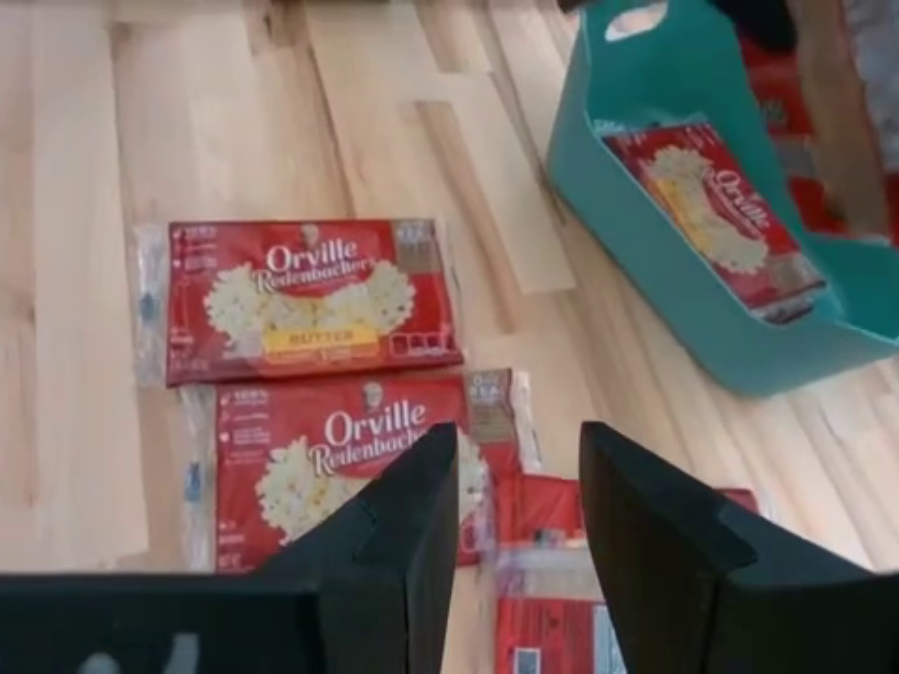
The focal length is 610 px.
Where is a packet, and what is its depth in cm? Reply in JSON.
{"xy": [287, 298], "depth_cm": 34.8}
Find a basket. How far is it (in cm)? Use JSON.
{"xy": [665, 73], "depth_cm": 46.2}
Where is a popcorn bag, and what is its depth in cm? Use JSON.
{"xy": [678, 158], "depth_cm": 43.4}
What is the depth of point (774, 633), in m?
0.051
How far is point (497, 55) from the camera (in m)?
0.504
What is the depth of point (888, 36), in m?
0.259
